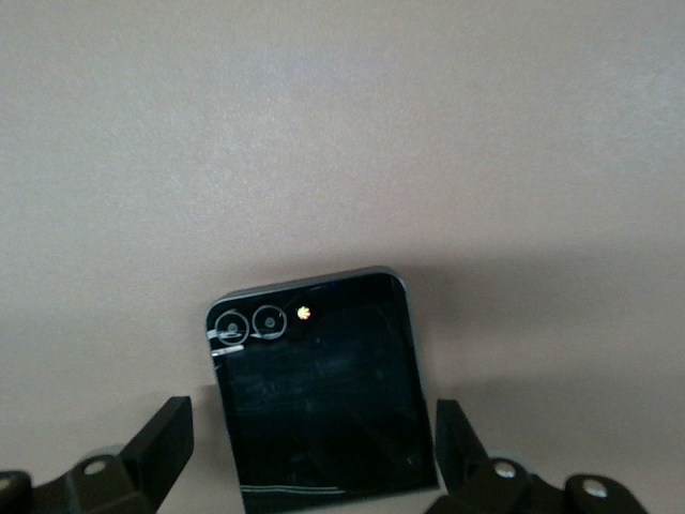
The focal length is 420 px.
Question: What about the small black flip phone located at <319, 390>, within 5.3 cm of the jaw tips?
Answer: yes

